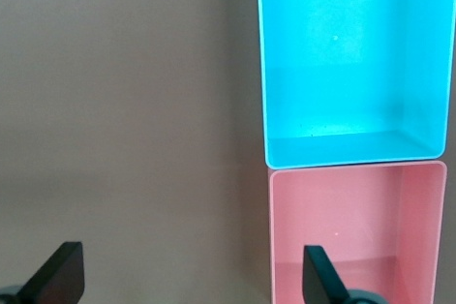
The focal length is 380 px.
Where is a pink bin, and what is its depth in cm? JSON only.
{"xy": [375, 216], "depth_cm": 63.4}
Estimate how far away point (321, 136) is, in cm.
59.8
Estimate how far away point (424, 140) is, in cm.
53.4
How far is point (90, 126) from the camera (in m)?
0.593
